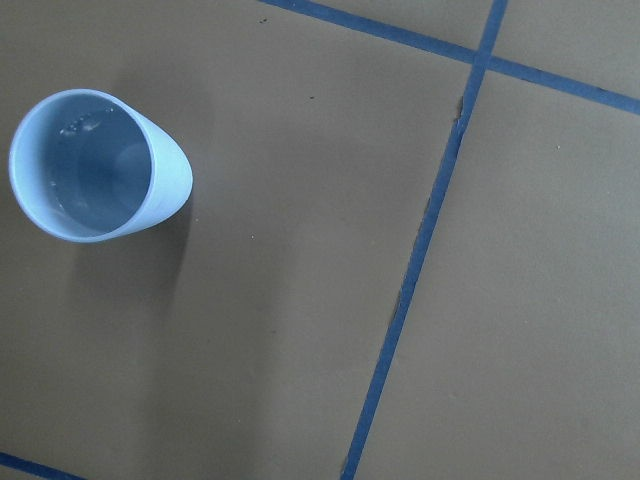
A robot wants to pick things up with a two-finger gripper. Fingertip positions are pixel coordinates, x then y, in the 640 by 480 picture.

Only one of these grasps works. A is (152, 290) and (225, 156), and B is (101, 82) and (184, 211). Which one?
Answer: B

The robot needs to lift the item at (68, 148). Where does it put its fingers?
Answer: [[146, 239], [161, 116]]

